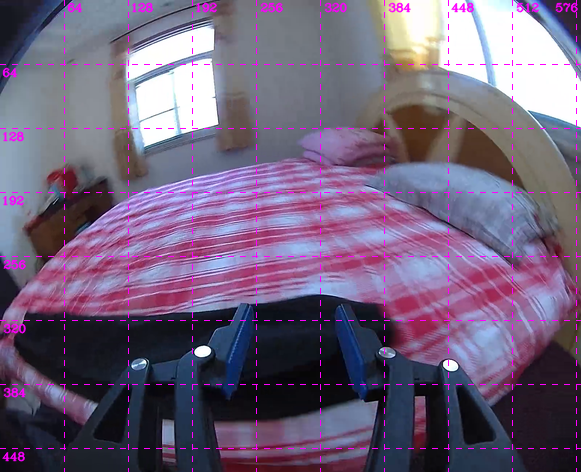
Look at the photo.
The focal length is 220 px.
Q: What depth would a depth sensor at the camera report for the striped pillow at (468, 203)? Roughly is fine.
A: around 379mm
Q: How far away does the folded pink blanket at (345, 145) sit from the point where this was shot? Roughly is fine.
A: around 1034mm
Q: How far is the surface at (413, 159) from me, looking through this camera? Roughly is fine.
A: around 972mm
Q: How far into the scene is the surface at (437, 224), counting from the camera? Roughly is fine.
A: around 444mm
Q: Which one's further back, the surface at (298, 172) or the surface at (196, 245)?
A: the surface at (298, 172)
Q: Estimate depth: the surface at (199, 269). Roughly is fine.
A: around 417mm
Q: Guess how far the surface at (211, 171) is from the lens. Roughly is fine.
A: around 2185mm
